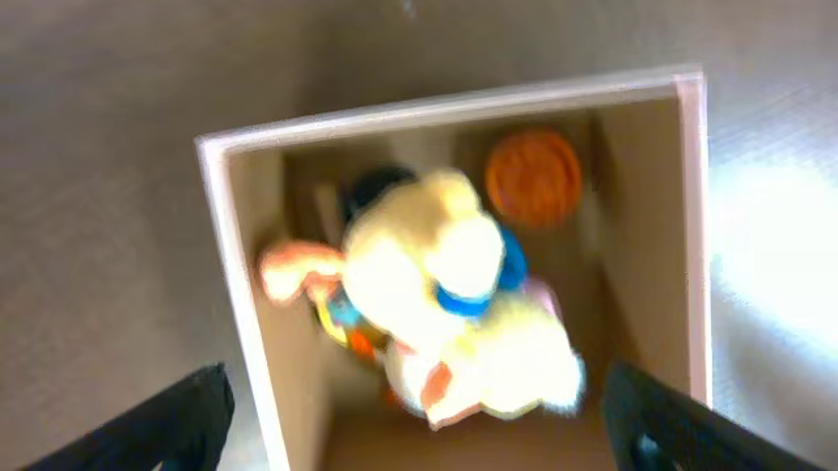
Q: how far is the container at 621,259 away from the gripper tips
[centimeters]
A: I'd put it at 17.9 centimeters.
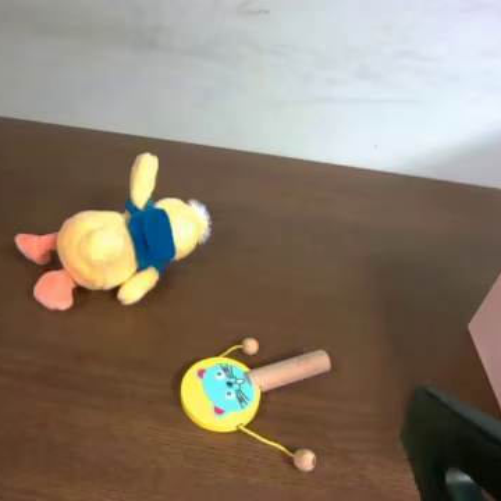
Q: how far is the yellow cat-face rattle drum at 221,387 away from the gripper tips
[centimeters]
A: I'd put it at 19.5 centimeters.
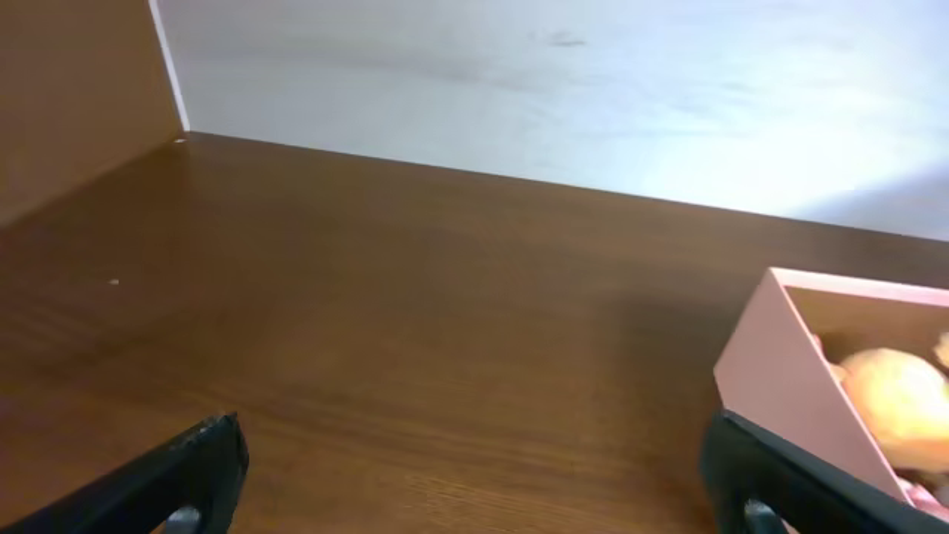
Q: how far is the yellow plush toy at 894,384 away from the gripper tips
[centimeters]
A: I'd put it at 29.8 centimeters.
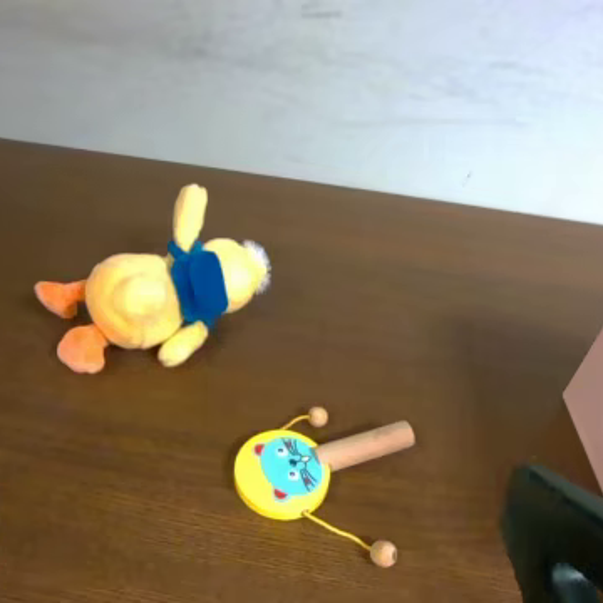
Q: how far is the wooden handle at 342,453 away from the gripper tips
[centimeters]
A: I'd put it at 21.0 centimeters.
